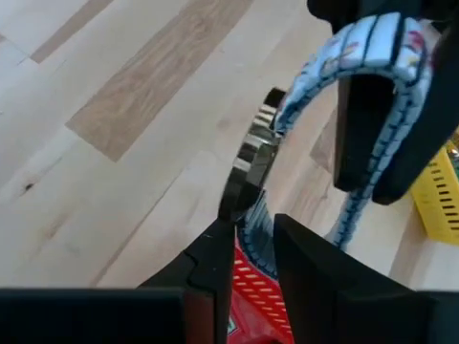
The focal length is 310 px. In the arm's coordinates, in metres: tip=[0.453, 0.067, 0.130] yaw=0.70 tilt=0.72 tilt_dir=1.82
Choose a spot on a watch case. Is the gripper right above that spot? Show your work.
Watch case: at (251, 172)
Going straight down, the gripper lands at: (256, 227)
Gap right in the image ≈ -0.014 m
Gap up in the image ≈ 0.012 m
Image right, in the arm's axes = (cos(yaw), sin(yaw)) = (cos(0.70), sin(0.70)) = (0.765, 0.644)
Image up, in the arm's axes = (-sin(yaw), cos(yaw)) = (-0.644, 0.765)
Move = gap right * image right + gap up * image up = -0.014 * (0.765, 0.644) + 0.012 * (-0.644, 0.765) = (-0.018, 0.000) m
Target = tip + move = (0.453, 0.067) + (-0.018, 0.000) = (0.435, 0.067) m
Length of the move = sqrt((-0.018)^2 + 0.000^2) = 0.018 m
Lined up (within 0.02 m)? 0.018 < 0.02, so yes
